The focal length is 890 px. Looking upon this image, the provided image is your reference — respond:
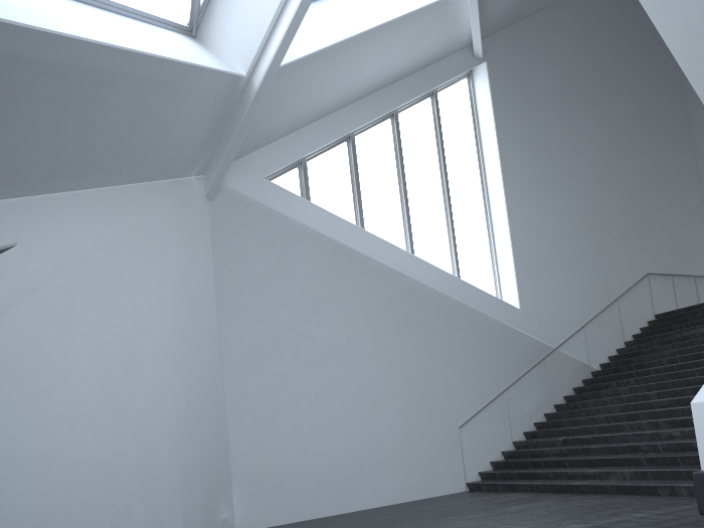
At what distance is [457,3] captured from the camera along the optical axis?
1822 centimetres

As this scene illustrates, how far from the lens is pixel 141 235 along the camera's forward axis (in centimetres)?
1233

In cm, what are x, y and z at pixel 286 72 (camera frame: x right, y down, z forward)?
(-109, -317, 1499)

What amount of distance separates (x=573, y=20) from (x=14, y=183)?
1768cm

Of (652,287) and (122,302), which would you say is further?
(652,287)

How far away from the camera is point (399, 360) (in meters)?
17.3

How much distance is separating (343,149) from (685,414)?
8.40 metres

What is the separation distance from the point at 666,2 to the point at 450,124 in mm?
7983

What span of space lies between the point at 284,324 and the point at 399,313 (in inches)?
108

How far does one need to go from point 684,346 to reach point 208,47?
11.8m

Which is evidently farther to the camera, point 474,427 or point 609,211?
point 609,211

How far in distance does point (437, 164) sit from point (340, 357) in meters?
5.73

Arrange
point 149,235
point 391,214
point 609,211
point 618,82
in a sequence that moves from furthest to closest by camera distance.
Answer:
point 618,82, point 609,211, point 391,214, point 149,235

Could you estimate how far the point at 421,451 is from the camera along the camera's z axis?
56.2 feet

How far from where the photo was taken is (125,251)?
38.5 ft

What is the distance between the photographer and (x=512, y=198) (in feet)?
66.8

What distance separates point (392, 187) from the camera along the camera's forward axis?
62.3 feet

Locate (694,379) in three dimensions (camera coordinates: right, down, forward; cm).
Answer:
(632, 213, 1613)

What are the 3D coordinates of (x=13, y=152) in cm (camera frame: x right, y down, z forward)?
(-333, -109, 900)

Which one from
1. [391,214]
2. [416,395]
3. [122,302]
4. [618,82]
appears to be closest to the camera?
[122,302]

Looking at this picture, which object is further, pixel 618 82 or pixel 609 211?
pixel 618 82

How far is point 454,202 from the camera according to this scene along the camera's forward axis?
2004cm

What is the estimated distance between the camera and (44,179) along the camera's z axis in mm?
10025
